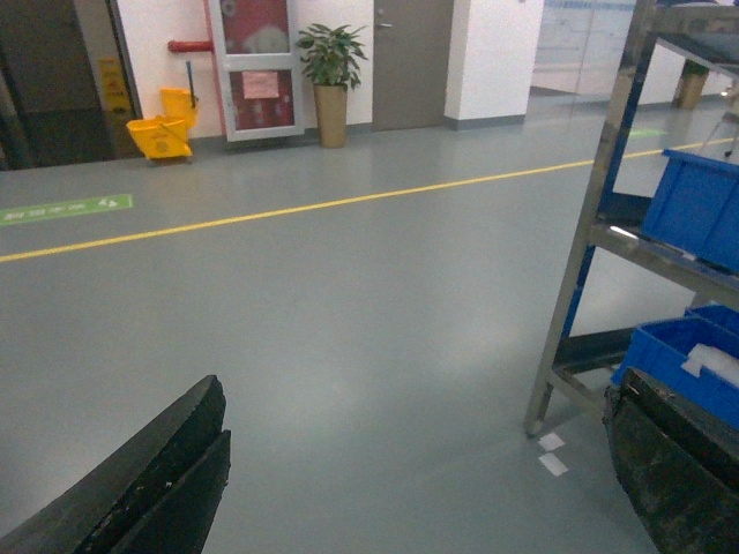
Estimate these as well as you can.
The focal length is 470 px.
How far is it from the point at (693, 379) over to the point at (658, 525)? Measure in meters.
1.135 meters.
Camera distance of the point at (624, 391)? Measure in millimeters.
95 millimeters.
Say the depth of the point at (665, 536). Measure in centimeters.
8.3 centimeters.
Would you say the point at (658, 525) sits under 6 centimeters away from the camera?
No.
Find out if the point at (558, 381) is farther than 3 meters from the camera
No.
